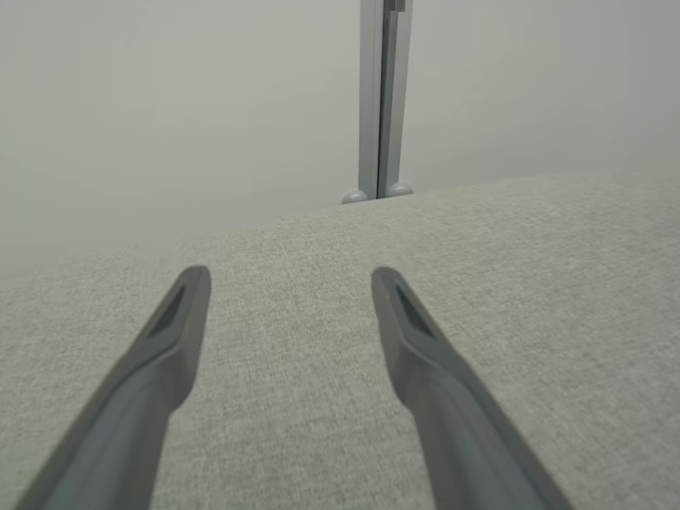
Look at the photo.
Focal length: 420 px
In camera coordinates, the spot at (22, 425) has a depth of 14cm.
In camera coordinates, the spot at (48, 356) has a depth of 17cm.
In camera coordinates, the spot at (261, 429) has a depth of 14cm.
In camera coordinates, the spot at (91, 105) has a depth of 47cm.
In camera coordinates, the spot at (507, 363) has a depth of 16cm.
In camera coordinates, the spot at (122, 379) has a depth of 7cm.
